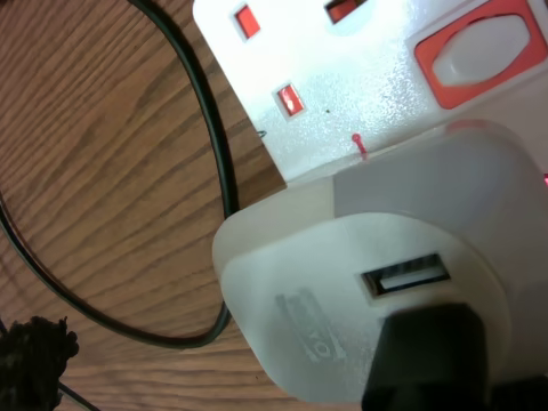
Q: I need to know if pixel (x=346, y=377) is closer than 4 cm to the camera.
A: no
Q: Is pixel (x=117, y=174) in excess of 13 cm from the lens?
A: yes
Q: Which is nearest the camera out of pixel (x=440, y=73) and pixel (x=226, y=83)? Tell me briefly.
A: Pixel (x=440, y=73) is nearer the lens.
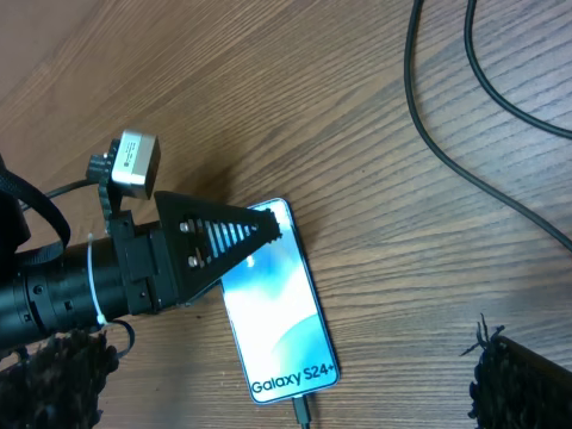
Q: I need to know if pixel (x=416, y=89) is closer than 63 cm to the camera.
A: yes
Q: Is pixel (x=421, y=179) in excess of 20 cm from the lens?
A: yes
Q: Which is nearest the camera out of pixel (x=87, y=355) and pixel (x=200, y=56)? Tell me briefly.
A: Pixel (x=87, y=355) is nearer the lens.
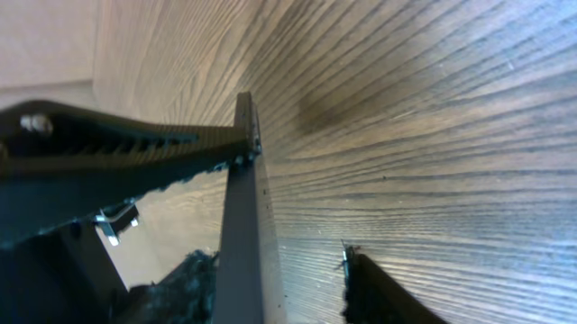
Q: I need to know if pixel (x=201, y=248) is closer than 40 cm to the camera.
A: no
Q: Is pixel (x=338, y=35) in excess of 30 cm from the lens?
A: no
Q: Which is nearest the camera out of pixel (x=437, y=17) and pixel (x=262, y=50)? Tell me briefly.
A: Pixel (x=437, y=17) is nearer the lens.
